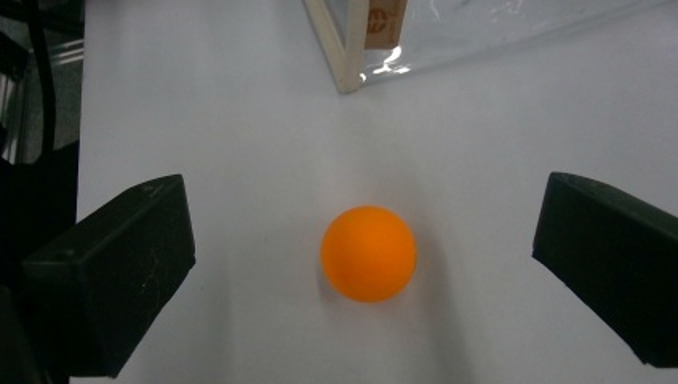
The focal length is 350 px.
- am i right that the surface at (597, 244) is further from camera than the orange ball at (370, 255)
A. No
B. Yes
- A
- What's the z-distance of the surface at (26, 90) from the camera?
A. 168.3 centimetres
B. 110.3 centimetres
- B
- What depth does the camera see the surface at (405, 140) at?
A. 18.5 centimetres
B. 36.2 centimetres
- A
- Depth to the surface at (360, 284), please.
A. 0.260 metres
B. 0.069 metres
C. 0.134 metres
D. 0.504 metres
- C
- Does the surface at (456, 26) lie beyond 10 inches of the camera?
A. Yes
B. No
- B
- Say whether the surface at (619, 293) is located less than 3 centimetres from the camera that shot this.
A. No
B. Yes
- A
